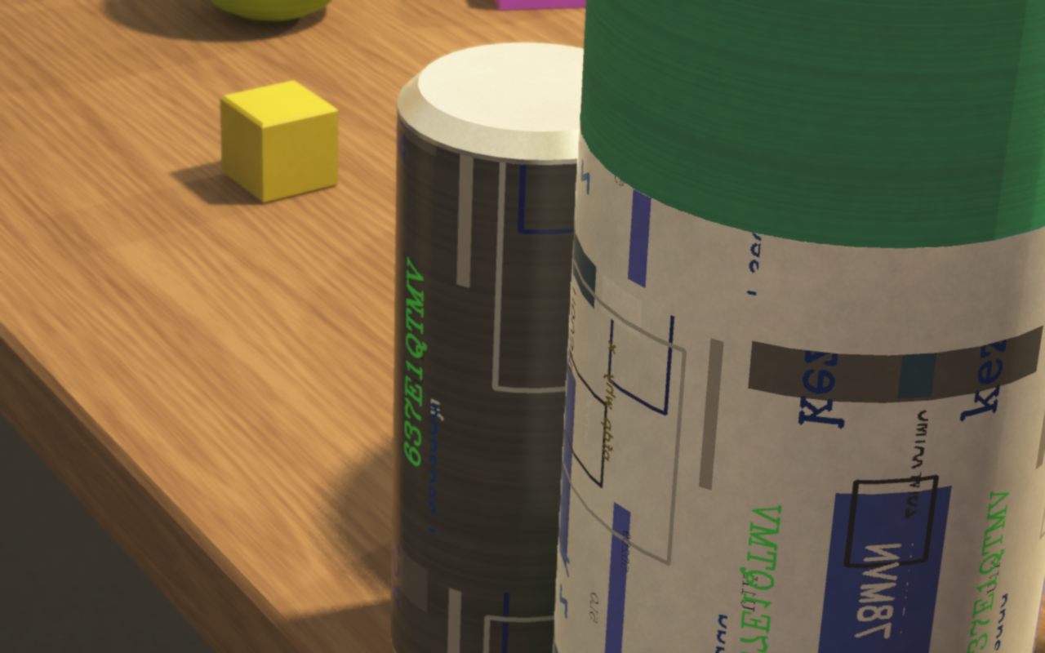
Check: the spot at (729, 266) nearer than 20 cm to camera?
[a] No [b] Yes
a

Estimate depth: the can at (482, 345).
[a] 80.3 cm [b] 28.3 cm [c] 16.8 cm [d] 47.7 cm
d

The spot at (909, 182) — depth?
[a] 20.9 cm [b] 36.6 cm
b

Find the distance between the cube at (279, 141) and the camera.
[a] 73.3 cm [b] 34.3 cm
a

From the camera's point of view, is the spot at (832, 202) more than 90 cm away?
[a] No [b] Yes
a

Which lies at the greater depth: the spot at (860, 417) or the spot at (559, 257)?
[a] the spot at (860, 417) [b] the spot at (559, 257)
b

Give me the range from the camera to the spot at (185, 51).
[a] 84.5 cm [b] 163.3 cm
a

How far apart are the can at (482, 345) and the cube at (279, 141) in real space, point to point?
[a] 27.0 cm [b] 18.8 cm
a

